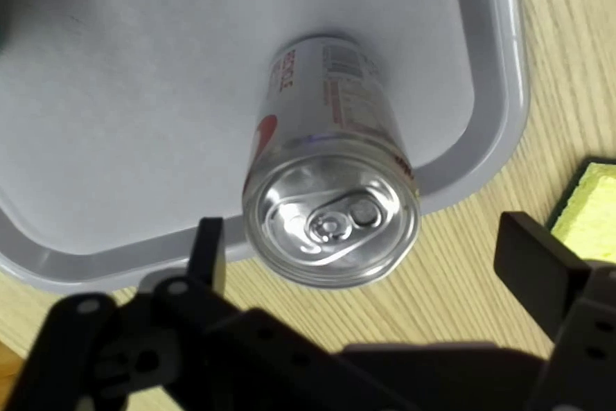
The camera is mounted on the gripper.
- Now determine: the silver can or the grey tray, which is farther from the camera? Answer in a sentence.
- Between the silver can and the grey tray, the object deeper in the scene is the grey tray.
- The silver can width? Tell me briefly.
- Width-wise, the silver can comes in at 5.0cm.
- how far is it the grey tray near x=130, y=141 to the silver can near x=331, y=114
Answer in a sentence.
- The segment joining the grey tray and the silver can has a length of 14.1cm.
